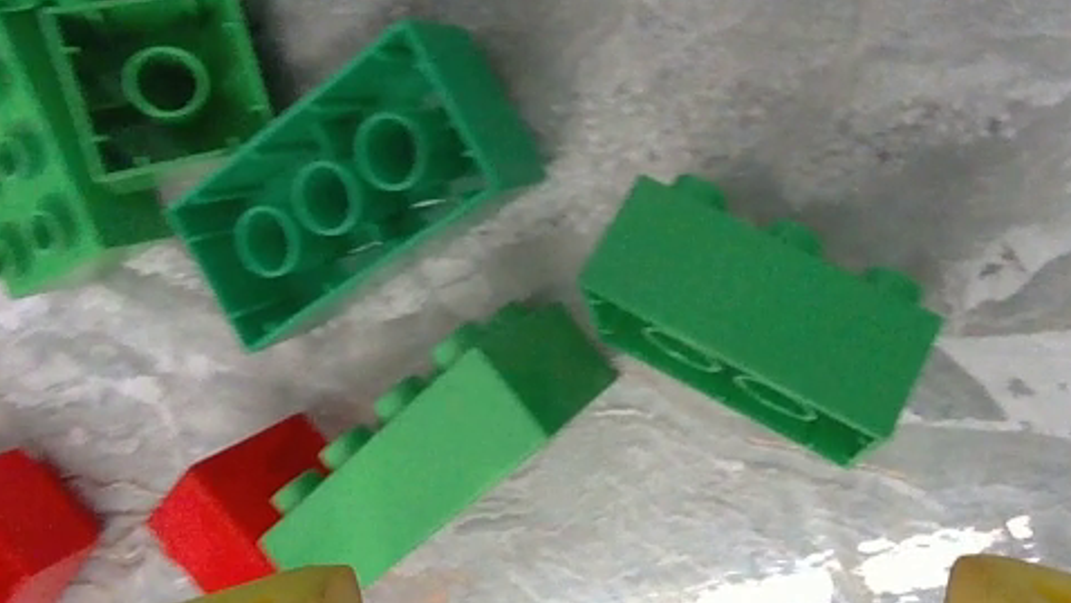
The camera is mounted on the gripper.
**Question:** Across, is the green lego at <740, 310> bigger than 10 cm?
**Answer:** No.

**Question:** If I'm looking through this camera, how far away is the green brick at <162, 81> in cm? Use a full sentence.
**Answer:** Seen from the camera, the green brick at <162, 81> lies at a depth of 16.6 cm.

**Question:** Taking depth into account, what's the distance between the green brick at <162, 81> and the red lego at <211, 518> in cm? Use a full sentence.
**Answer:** The vector from the green brick at <162, 81> to the red lego at <211, 518> has a length of 8.3 cm.

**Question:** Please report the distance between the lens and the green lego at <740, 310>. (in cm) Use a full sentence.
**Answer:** Along the camera's viewing axis, the green lego at <740, 310> is 12.0 cm out.

